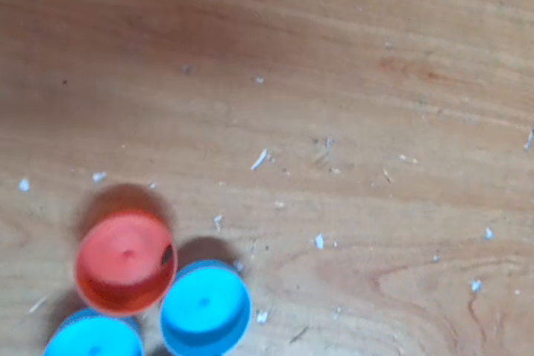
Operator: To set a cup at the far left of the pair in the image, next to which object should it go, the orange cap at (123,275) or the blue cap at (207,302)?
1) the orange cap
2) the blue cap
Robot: 1) the orange cap
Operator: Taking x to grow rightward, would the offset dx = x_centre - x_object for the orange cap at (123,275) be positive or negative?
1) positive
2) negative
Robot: 1) positive
